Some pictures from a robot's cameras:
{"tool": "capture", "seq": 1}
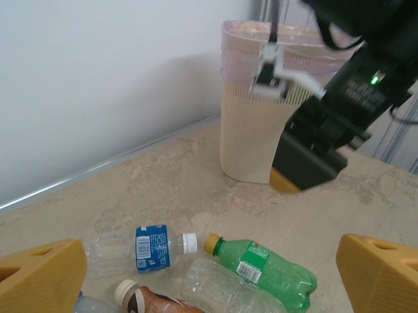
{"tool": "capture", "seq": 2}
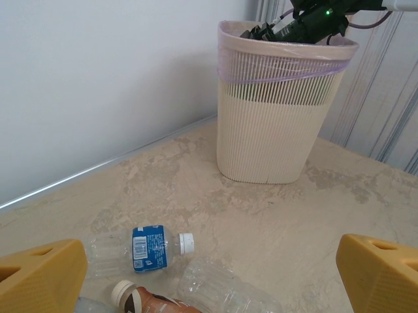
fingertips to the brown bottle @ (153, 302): 26.4cm
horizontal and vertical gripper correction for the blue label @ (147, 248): 8.5cm left, 20.1cm down
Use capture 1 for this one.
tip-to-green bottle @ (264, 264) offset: 7.6cm right, 21.0cm down, 17.3cm forward
